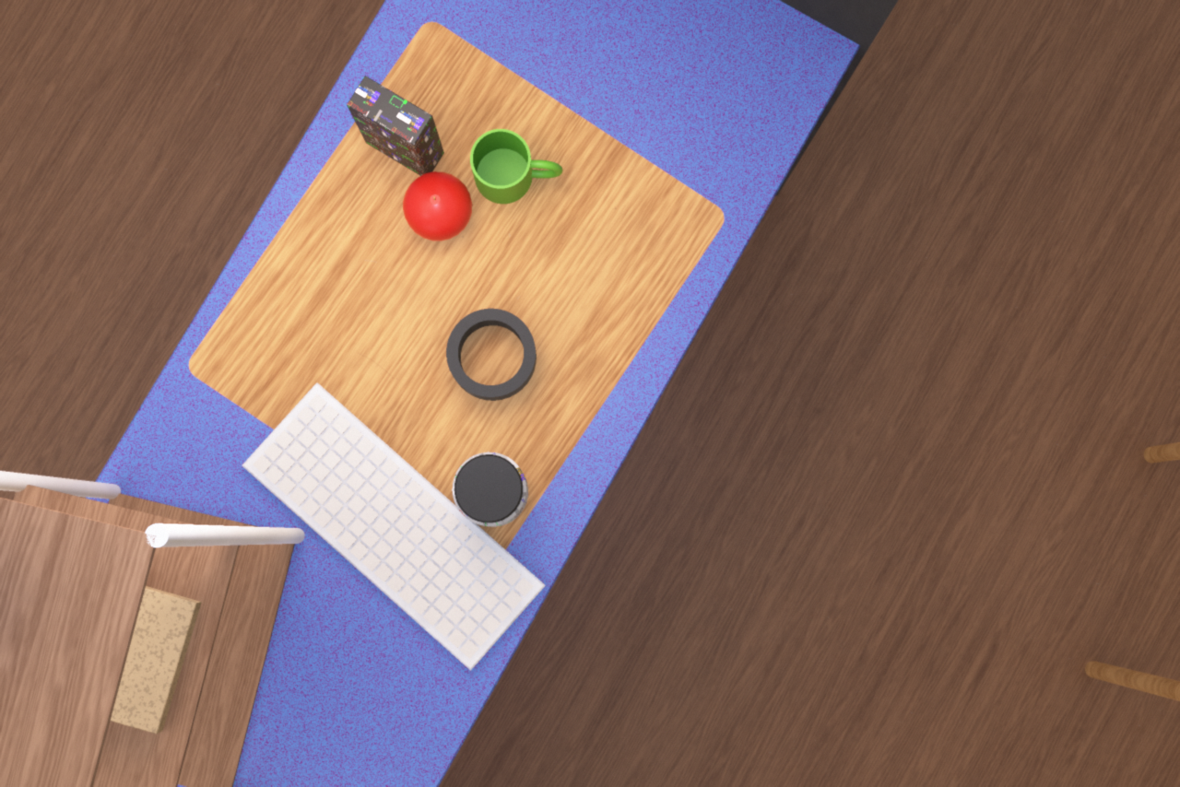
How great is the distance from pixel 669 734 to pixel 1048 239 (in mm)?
1072

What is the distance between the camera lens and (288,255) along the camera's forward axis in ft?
6.135

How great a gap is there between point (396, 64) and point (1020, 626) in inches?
57.64

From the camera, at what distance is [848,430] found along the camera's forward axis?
2.689 metres

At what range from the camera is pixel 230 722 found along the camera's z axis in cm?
181.2

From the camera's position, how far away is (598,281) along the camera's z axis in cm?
187.3

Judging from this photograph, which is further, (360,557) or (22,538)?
(360,557)

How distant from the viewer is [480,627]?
5.971 feet

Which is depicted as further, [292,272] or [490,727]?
[490,727]

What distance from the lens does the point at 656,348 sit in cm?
186.7

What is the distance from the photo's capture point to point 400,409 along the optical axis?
1855 millimetres

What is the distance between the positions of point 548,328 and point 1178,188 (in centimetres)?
141.0

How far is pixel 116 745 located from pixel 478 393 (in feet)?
1.840

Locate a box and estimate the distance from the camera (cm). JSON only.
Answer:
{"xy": [395, 127], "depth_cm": 171.3}

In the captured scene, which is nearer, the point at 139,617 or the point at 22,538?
the point at 22,538

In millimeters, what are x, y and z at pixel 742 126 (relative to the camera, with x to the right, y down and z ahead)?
(184, -321, 1893)

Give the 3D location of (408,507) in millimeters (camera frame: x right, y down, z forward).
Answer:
(-211, 133, 1831)

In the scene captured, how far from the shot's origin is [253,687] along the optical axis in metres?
1.816

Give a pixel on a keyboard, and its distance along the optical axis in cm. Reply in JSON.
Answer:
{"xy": [394, 525], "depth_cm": 182.9}
